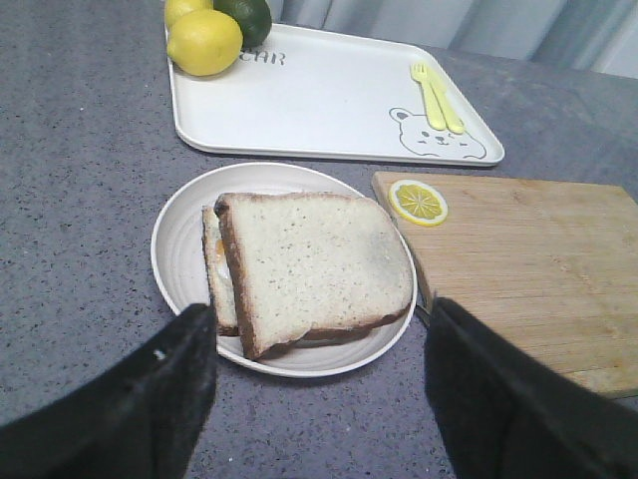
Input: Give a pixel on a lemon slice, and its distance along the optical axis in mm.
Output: <418, 202>, 454 millimeters
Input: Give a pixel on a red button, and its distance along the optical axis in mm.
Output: There isn't a red button in this view.
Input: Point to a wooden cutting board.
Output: <517, 259>
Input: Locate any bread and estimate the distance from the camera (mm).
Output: <325, 261>, 335 millimeters
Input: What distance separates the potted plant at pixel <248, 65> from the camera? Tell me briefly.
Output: I can't answer that: there isn't a potted plant in the photo.
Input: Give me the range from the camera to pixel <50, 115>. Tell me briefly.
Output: The z-distance from the camera to pixel <50, 115> is 427 millimeters.
